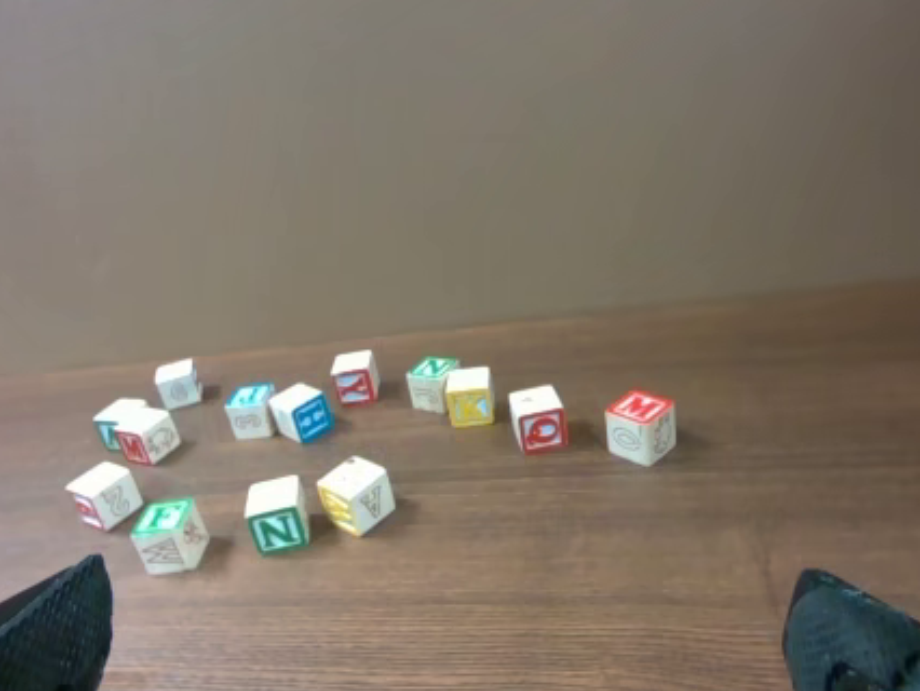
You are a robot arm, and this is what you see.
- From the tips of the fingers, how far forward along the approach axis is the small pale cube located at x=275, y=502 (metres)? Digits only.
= 0.247
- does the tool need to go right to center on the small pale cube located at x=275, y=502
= no
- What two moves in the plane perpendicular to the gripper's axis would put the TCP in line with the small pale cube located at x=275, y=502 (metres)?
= 0.099 to the left; 0.171 down
